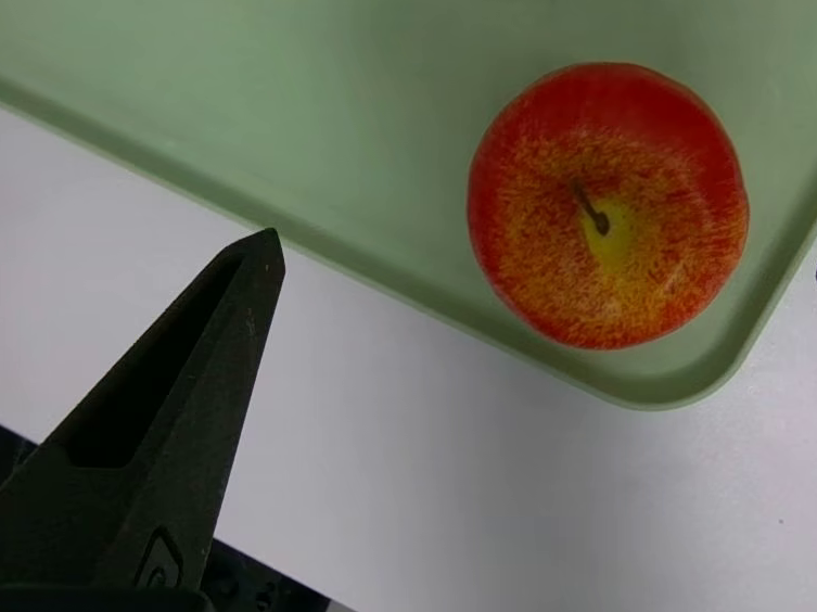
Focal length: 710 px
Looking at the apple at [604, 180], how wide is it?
7.0 cm, roughly.

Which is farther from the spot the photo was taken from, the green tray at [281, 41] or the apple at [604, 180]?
The green tray, by depth.

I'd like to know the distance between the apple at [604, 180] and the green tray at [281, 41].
14.1 cm

